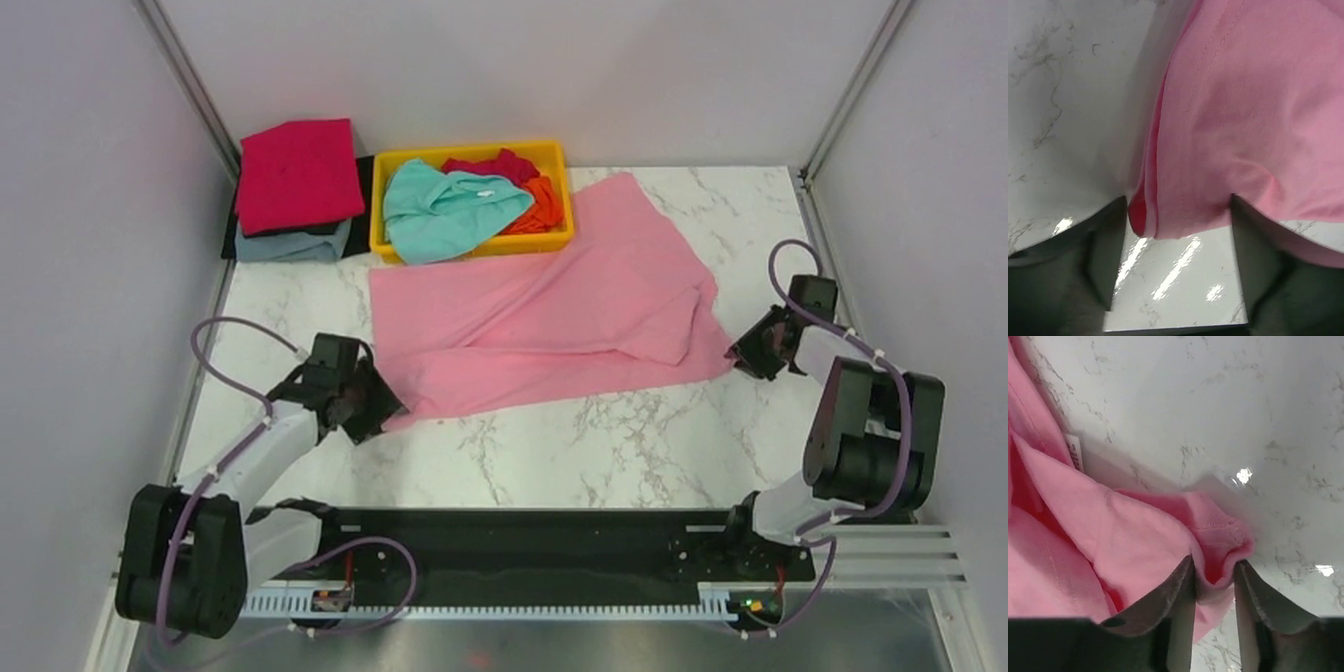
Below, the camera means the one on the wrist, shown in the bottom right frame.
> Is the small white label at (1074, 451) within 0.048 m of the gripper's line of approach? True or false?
False
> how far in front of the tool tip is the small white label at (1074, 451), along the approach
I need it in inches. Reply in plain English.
The gripper's remaining advance to be level with the small white label at (1074, 451) is 2.0 in.
